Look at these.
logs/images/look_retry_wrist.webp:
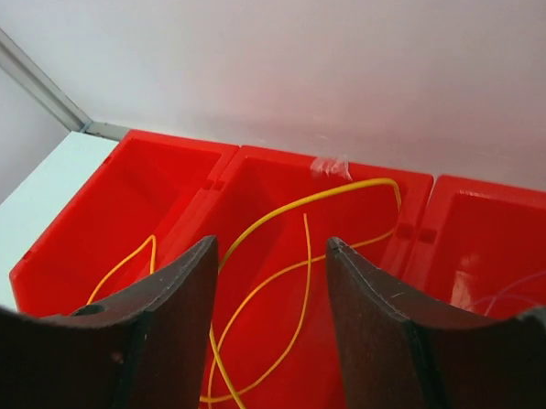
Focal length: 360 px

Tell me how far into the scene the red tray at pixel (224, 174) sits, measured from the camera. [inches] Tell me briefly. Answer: 8.8 inches, roughly.
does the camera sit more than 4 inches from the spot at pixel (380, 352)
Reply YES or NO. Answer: NO
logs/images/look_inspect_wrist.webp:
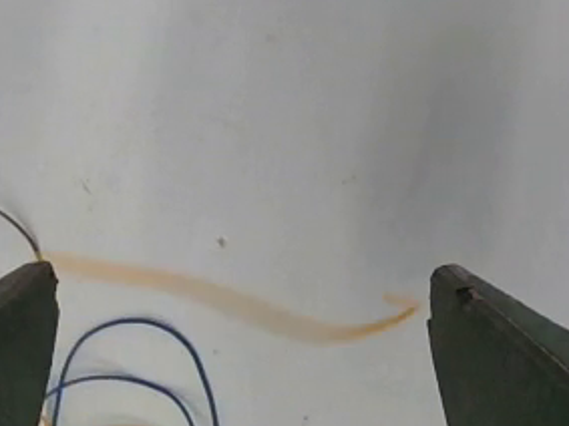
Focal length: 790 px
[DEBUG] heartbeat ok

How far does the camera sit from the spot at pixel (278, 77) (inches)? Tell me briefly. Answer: Maybe 12.5 inches.
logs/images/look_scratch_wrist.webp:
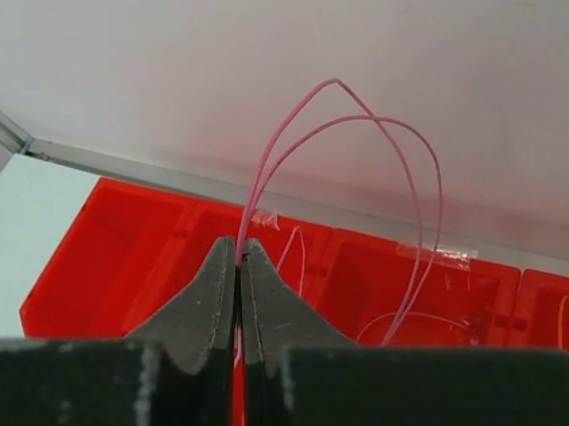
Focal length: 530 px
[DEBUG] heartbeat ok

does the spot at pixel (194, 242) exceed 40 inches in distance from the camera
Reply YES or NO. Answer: NO
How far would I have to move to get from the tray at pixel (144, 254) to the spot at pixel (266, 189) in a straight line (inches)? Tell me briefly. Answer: Estimated: 5.5 inches.
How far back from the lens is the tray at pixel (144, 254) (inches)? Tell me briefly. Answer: About 20.5 inches from the camera.
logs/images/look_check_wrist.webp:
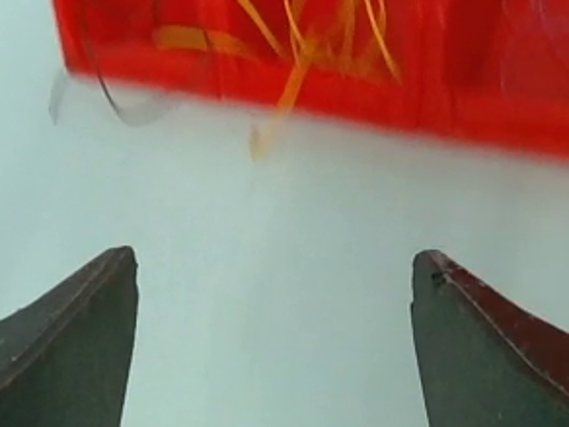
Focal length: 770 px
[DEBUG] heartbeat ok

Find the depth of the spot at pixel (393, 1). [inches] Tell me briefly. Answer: Approximately 17.9 inches.
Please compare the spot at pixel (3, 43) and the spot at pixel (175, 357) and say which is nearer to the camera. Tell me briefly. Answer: Looks like the spot at pixel (175, 357).
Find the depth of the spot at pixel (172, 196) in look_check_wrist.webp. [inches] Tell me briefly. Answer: Estimated at 18.3 inches.
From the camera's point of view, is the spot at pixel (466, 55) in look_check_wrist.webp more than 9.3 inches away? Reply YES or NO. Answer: YES
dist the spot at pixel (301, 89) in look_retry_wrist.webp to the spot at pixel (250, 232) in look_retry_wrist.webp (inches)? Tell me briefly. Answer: Around 4.3 inches.
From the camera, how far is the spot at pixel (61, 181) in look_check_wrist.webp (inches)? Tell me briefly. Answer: Roughly 19.6 inches.
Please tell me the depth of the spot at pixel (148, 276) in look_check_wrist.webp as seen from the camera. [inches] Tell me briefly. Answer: 17.7 inches or so.
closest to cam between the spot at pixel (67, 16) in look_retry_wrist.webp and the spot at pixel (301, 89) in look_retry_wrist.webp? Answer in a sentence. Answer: It looks like the spot at pixel (301, 89) in look_retry_wrist.webp is nearer.
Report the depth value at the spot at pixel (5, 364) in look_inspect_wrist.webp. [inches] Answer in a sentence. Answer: It's 4.6 inches away.
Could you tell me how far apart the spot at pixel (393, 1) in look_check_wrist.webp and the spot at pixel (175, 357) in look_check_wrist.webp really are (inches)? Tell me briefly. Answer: Estimated: 9.6 inches.
